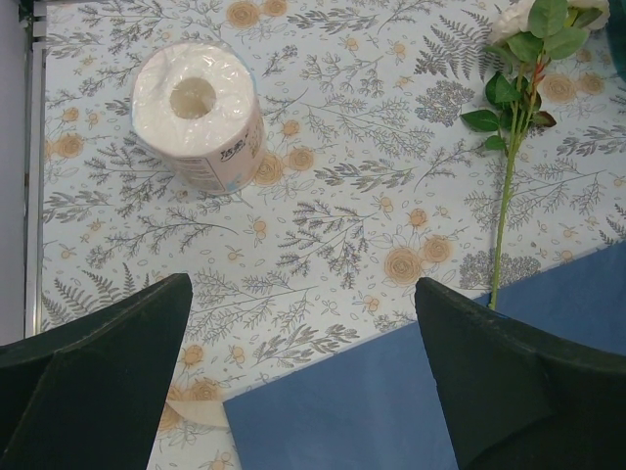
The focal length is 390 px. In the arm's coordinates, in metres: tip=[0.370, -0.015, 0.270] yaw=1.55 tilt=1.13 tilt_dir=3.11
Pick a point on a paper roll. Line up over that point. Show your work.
Paper roll: pixel (197, 113)
Going straight down, the gripper lands at: (296, 316)
Offset right in the picture ≈ -0.088 m
Offset up in the picture ≈ 0.166 m
Picture right, in the arm's axes = (cos(yaw), sin(yaw)) = (cos(1.55), sin(1.55)) = (0.021, 1.000)
Picture up, in the arm's axes = (-sin(yaw), cos(yaw)) = (-1.000, 0.021)
Move = offset right × picture right + offset up × picture up = -0.088 × (0.021, 1.000) + 0.166 × (-1.000, 0.021) = (-0.168, -0.085) m
Goal = tip + move = (0.370, -0.015) + (-0.168, -0.085) = (0.202, -0.100) m
Length of the move = √((-0.168)² + (-0.085)²) = 0.188 m
Already lined up (within 0.02 m)? 0.188 ≥ 0.02, so no
